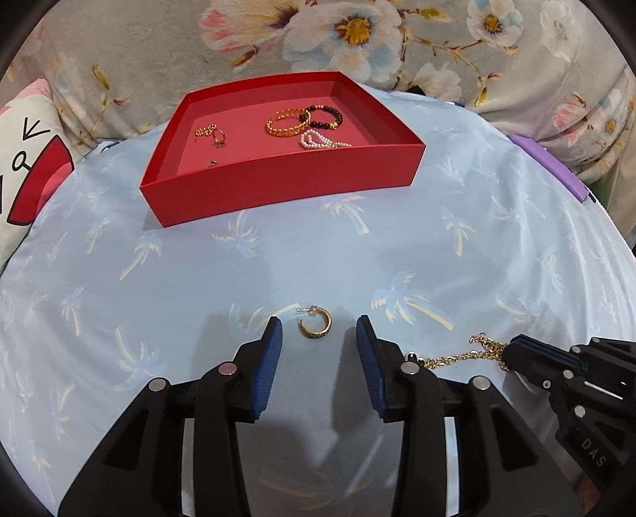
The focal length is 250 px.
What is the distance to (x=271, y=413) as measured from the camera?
0.099 meters

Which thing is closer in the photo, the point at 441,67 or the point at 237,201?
the point at 237,201

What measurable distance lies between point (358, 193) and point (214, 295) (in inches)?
5.72

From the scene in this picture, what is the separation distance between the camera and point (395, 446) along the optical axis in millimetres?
87

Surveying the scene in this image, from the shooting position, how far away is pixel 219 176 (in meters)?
0.160

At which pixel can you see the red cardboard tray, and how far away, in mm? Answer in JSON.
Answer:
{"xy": [278, 175], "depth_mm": 175}

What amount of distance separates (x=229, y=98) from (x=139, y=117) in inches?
8.81

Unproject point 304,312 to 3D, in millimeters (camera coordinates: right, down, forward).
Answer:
(-8, 31, 136)

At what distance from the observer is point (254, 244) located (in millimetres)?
169

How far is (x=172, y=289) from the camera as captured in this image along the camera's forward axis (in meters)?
0.143

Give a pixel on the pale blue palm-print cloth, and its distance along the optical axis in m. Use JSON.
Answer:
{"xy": [278, 258], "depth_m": 0.161}

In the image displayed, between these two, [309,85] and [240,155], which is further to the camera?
[309,85]

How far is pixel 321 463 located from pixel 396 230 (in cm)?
16.2

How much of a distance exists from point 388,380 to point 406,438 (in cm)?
2.4

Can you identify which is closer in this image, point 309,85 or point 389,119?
point 389,119

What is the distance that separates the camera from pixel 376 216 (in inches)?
7.48

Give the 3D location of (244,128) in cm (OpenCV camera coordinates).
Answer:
(-9.6, -16.8, 27.7)

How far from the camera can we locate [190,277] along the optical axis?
0.150 metres

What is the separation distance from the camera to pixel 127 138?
0.352 meters

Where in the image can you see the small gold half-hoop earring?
(316, 323)
